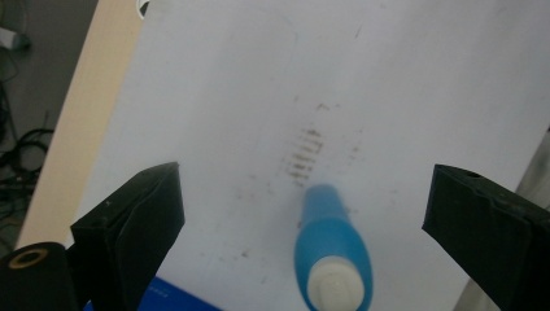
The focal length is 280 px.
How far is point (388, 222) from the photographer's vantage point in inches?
13.41

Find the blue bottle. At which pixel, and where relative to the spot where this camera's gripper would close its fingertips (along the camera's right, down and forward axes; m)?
[332,255], offset (0.027, 0.056, 0.064)

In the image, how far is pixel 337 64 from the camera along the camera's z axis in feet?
1.117

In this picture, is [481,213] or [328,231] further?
[328,231]

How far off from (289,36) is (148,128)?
22.0 centimetres

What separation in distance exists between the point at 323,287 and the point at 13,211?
1.517 metres

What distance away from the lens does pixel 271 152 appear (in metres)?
0.356

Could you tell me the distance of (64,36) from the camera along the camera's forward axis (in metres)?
1.109

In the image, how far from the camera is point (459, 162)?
0.327 m

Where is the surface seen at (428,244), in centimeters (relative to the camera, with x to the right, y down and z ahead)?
(18.4, 10.6, 33.5)

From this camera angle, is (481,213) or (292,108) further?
(292,108)

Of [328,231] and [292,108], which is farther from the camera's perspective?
[292,108]

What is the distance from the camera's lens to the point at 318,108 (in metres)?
0.346

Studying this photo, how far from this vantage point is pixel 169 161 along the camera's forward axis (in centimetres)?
37.6

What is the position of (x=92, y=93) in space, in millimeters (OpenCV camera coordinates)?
(-264, -90, 404)

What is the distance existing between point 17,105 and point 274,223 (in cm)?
135.0

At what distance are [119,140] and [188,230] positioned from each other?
15.5cm

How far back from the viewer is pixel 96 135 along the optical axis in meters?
0.404
